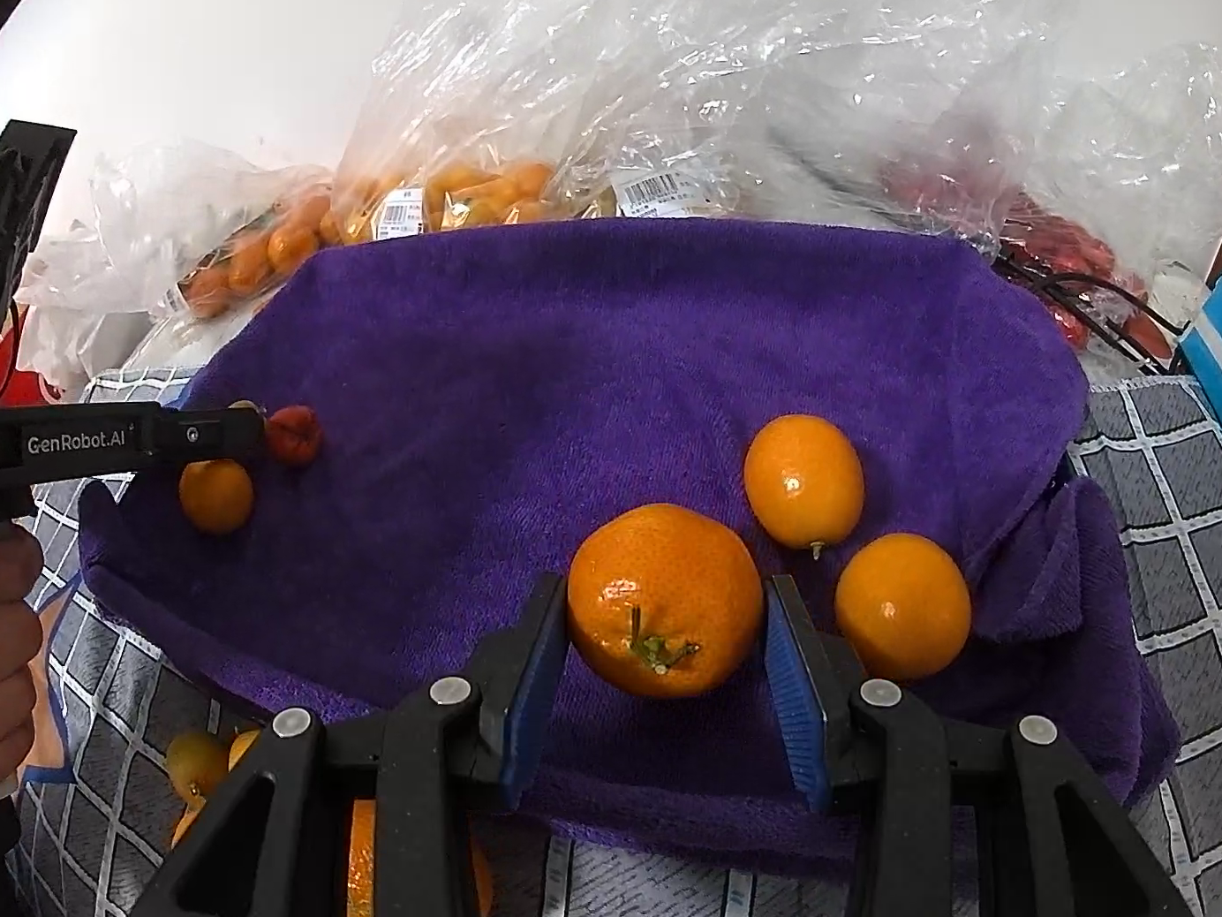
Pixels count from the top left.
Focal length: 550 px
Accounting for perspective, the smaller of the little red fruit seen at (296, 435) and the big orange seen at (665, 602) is the little red fruit.
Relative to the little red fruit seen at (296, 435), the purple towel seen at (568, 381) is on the right in the image.
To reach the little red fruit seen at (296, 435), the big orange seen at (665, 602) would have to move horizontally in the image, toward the left.
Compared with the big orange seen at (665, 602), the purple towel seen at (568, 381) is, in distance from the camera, farther.
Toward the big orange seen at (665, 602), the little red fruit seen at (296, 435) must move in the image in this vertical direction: down.
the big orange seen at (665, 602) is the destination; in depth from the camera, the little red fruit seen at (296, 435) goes closer
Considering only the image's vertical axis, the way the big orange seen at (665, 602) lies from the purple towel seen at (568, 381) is down.
